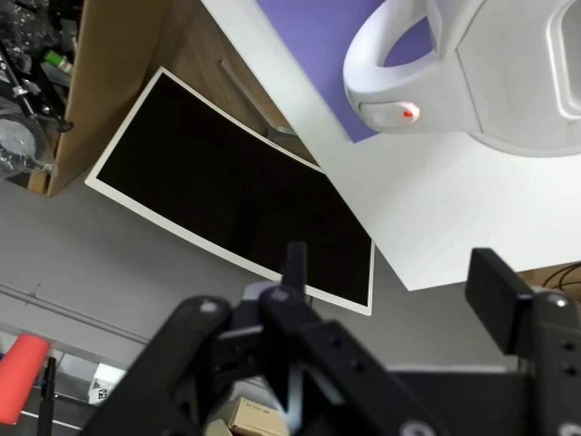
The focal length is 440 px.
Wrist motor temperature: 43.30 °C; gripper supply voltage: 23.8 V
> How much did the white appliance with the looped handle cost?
I can't tell its price from the photo.
> How far apart are the spot near 385,113 and the black-screened monitor near 233,188 in real space, point to point, in metres?
approx 0.904 m
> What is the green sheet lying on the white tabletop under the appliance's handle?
The sheet is purple, not green.
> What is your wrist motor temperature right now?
My wrist motor temperature is 43.30 °C.
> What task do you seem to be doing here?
I seem to be reaching toward or positioning my gripper near a white appliance with a handle on a table, but the exact task isn't clear.
